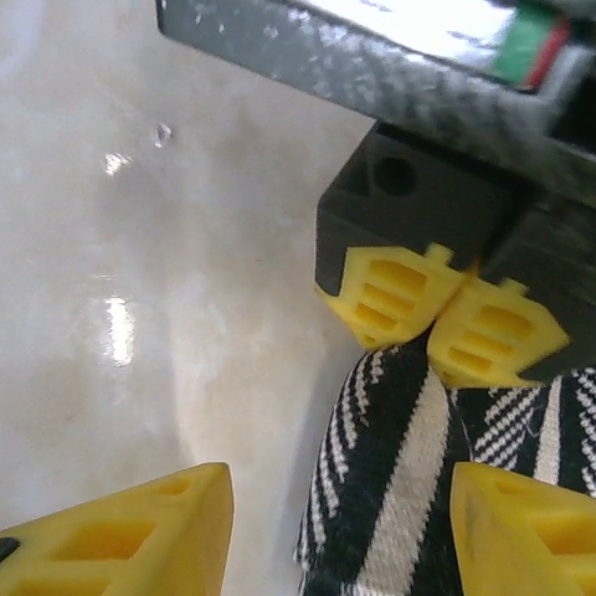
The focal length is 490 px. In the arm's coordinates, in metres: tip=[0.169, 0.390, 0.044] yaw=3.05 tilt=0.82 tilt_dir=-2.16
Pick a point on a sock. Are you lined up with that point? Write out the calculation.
Sock: at (401, 498)
Going straight down, the gripper lands at: (325, 484)
Offset right in the image: about 0.012 m
Offset up in the image: about -0.003 m
Image right, in the arm's axes = (cos(yaw), sin(yaw)) = (cos(3.05), sin(3.05)) = (-0.996, 0.091)
Image up, in the arm's axes = (-sin(yaw), cos(yaw)) = (-0.091, -0.996)
Move = offset right * image right + offset up * image up = 0.012 * (-0.996, 0.091) + (-0.003) * (-0.091, -0.996) = (-0.012, 0.004) m
Goal = tip + move = (0.169, 0.390) + (-0.012, 0.004) = (0.157, 0.394) m
Length of the move = sqrt((-0.012)^2 + 0.004^2) = 0.013 m
Lined up (within 0.02 m)? 0.013 < 0.02, so yes
